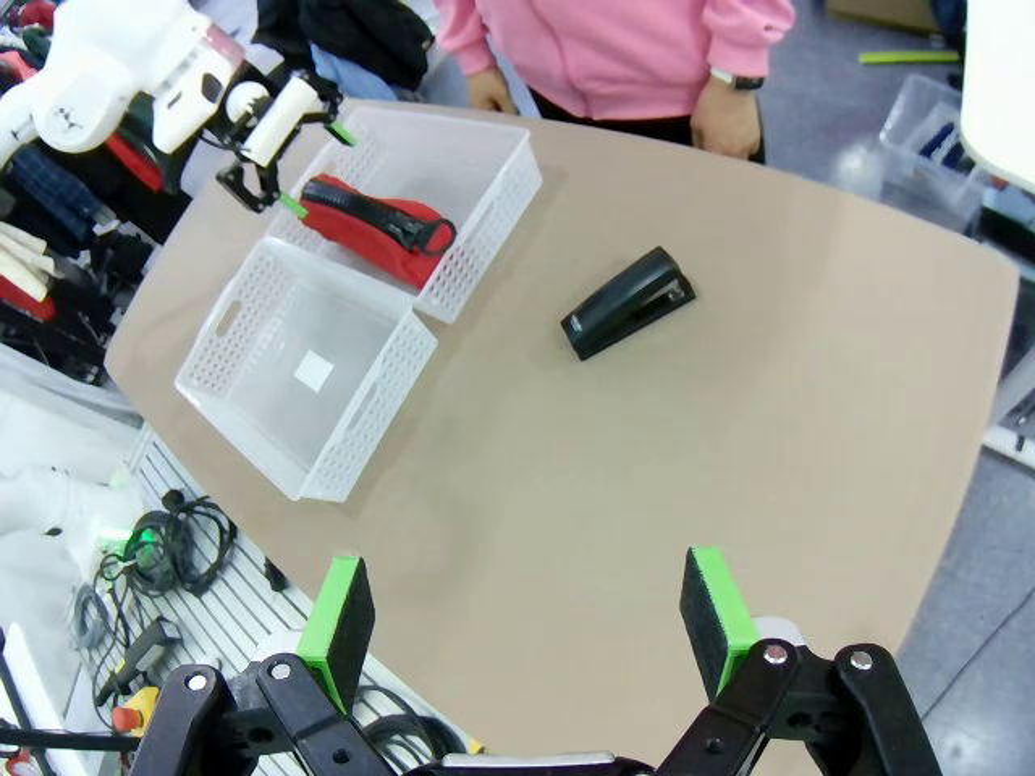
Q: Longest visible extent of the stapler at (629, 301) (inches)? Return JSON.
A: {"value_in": 4.4}
